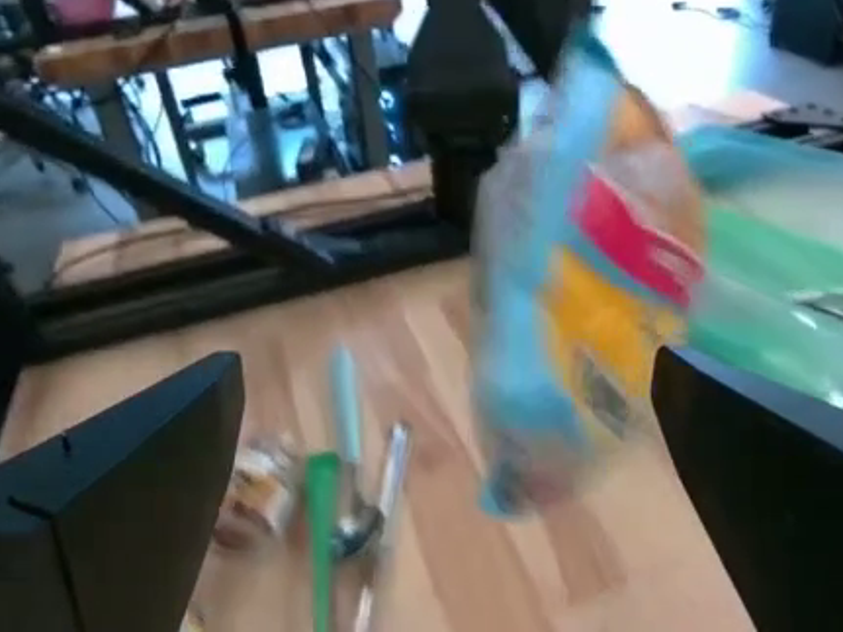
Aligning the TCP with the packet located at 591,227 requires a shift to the right.
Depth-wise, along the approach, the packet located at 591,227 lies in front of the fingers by 0.046 meters.
